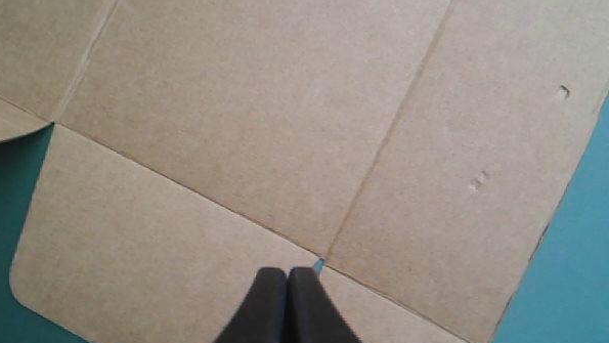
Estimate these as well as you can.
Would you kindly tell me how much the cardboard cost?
I'm sorry, but the photo can't show what the cardboard cost.
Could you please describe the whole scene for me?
A piece of brown cardboard with fold lines and separate flaps lies across most of the view, on a teal surface. Two small marks or cuts can be seen in the cardboard on the right side. The dark tips of what is probably the gripper show at the bottom edge.
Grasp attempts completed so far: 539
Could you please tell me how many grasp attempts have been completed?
539 grasp attempts
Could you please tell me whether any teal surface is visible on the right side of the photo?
Yes, a teal surface is visible on the right side.
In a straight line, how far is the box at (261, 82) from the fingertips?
That's about 14.3 cm.
